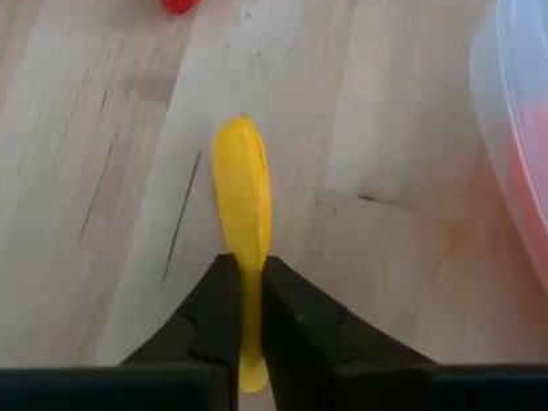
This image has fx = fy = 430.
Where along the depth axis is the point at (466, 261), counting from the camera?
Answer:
11.9 cm
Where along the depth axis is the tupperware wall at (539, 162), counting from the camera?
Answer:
8.9 cm
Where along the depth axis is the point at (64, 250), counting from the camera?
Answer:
10.0 cm
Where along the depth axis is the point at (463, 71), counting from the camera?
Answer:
13.0 cm
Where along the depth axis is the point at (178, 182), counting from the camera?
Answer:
10.9 cm
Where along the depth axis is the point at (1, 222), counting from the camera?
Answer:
9.9 cm
